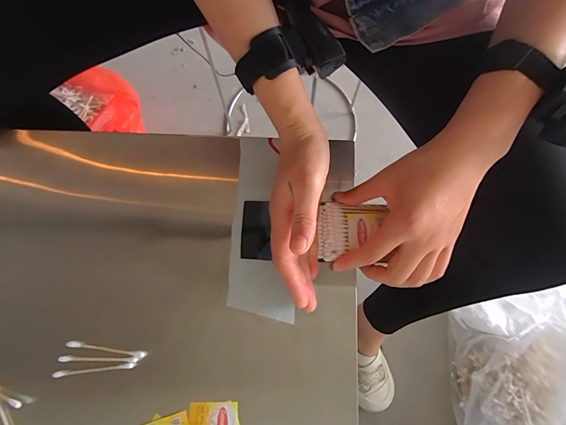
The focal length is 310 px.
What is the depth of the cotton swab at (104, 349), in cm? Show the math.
Endpoints: (65, 342), (146, 355)
Actual size ~ 7.7 cm
Apparent size = sqrt((146 - 65)**2 + (355 - 342)**2) = 82 px
Distance from the camera = focal length * actual size / apparent size = 310 * 7.7 / 82 = 29.1 cm
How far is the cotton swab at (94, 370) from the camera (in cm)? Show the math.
Endpoints: (51, 375), (136, 364)
Actual size ~ 7.8 cm
Apparent size = sqrt((136 - 51)**2 + (375 - 364)**2) = 86 px
Distance from the camera = focal length * actual size / apparent size = 310 * 7.8 / 86 = 28.1 cm
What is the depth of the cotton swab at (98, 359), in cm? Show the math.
Endpoints: (57, 359), (139, 359)
Actual size ~ 7.6 cm
Apparent size = 139 - 57 = 82 px
Distance from the camera = focal length * actual size / apparent size = 310 * 7.6 / 82 = 28.7 cm
